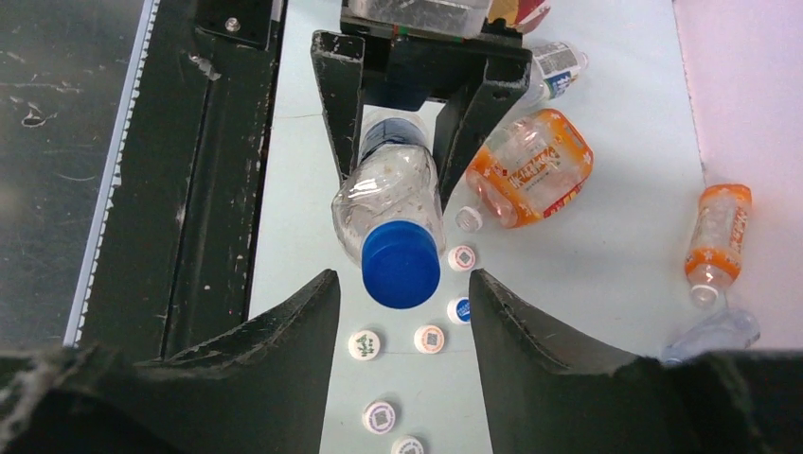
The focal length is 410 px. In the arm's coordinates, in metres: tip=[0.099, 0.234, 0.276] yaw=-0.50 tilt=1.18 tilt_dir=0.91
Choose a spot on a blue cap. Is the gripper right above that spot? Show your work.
Blue cap: at (400, 250)
Where the gripper would land: (403, 276)
Gap right in the image ≈ -0.003 m
Gap up in the image ≈ 0.009 m
Image right, in the arm's axes = (cos(yaw), sin(yaw)) = (cos(-0.50), sin(-0.50)) = (0.878, -0.479)
Image up, in the arm's axes = (-sin(yaw), cos(yaw)) = (0.479, 0.878)
Move = gap right × image right + gap up × image up = -0.003 × (0.878, -0.479) + 0.009 × (0.479, 0.878) = (0.002, 0.009) m
New position = tip + move = (0.099, 0.234) + (0.002, 0.009) = (0.101, 0.243) m
Distance to move = √(0.002² + 0.009²) = 0.009 m
Lined up (within 0.02 m)? 0.009 < 0.02, so yes
